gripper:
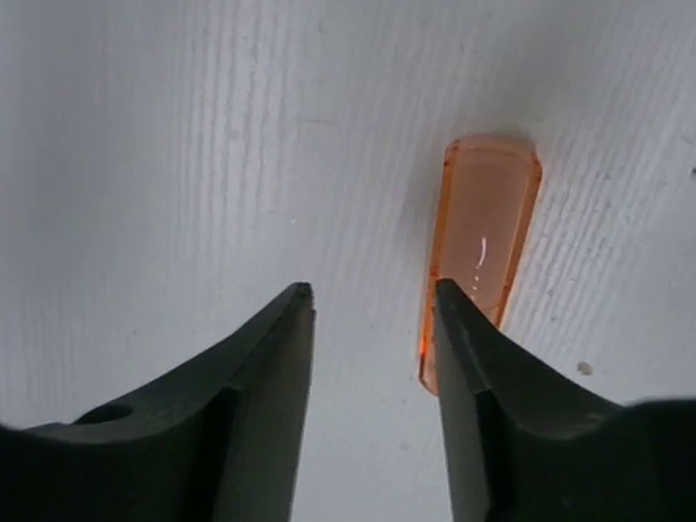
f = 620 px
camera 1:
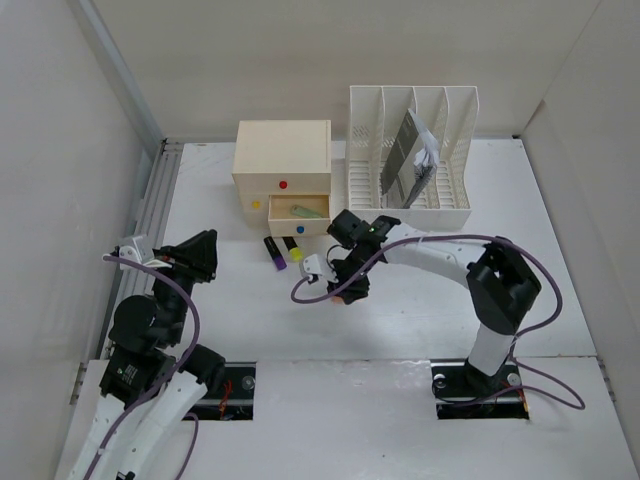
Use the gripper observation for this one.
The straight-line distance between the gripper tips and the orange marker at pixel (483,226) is 4.3 centimeters.
